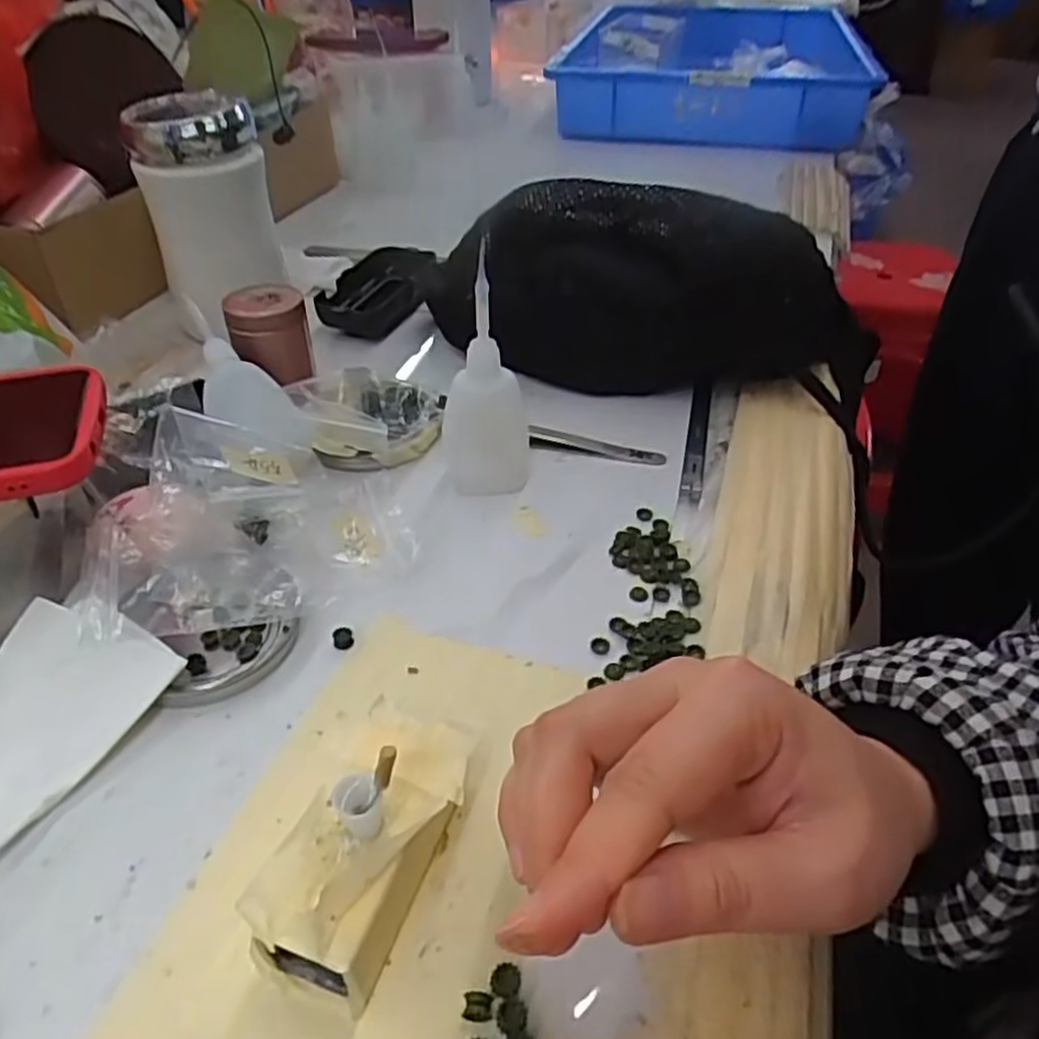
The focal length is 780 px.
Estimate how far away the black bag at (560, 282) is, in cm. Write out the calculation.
Opposite edges: (315, 300), (876, 353)
True size: about 35.7 cm
Size in the image = sqrt((876 - 315)^2 + (353 - 300)^2) = 563 px
Distance from the camera = focal length * true size / size in the image = 780 * 35.7 / 563 = 49.5 cm
